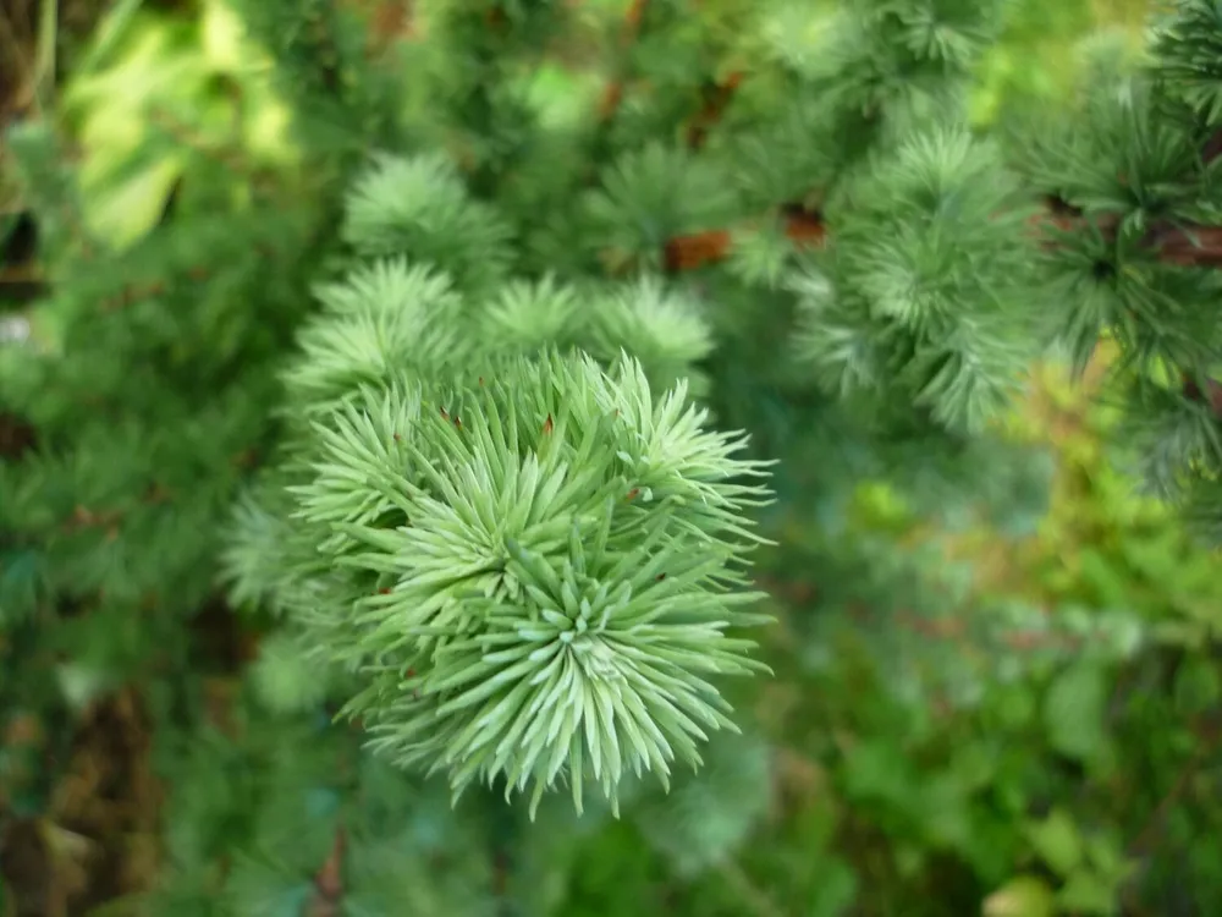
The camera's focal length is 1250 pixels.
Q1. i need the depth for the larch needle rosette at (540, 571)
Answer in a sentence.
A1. Its depth is about 14.4 centimeters.

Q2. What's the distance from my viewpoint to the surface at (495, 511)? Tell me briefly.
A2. Roughly 14.7 centimeters.

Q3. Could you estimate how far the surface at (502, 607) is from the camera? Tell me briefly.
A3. About 14.4 centimeters.

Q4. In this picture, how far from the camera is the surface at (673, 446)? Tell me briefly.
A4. 15.7 centimeters, roughly.

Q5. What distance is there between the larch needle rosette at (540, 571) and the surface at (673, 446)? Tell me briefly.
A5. About 2.5 centimeters, straight-line.

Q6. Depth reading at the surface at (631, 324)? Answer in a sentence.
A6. I'd estimate 19.6 centimeters.

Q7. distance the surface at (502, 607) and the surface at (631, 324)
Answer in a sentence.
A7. It comes to 6.6 centimeters.

